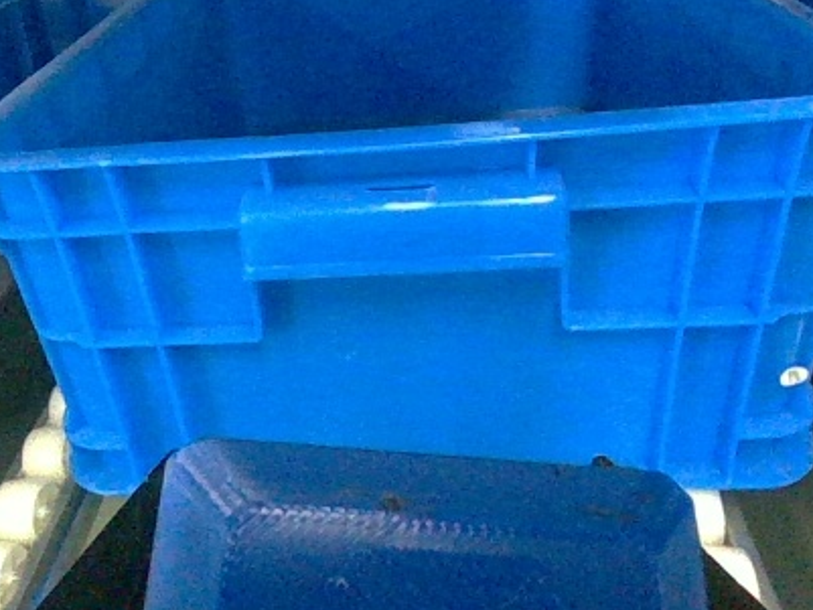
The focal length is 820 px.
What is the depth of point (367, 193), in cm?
25.5
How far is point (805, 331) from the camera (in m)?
0.286
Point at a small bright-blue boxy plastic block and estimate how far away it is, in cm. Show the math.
Position in the image: (331, 580)
Edges: (149, 591), (704, 591)
Apparent span = 704 - 149 = 555 px
Actual span: about 4.5 cm
Depth = focal length * actual span / apparent span = 820 * 4.5 / 555 = 6.6 cm
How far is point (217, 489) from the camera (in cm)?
6.6
